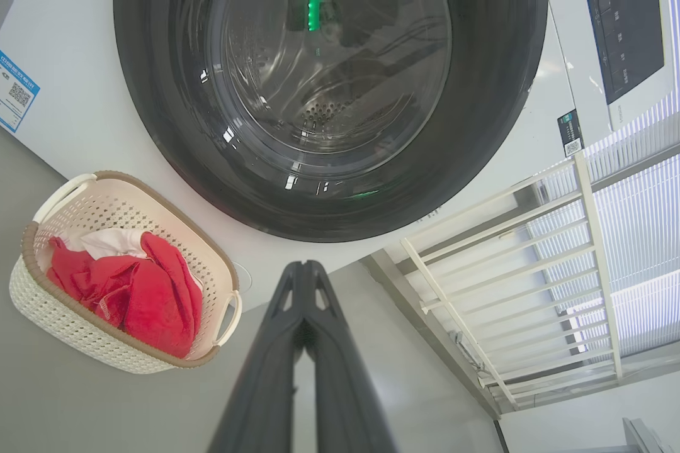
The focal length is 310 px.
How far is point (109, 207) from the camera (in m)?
0.513
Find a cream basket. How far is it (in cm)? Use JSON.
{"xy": [102, 200], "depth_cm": 49.2}
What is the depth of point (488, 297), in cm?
204.0
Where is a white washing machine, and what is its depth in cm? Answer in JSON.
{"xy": [318, 118], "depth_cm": 46.3}
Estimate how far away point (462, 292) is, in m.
2.017
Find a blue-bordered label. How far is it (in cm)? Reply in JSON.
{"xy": [7, 90], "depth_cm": 42.6}
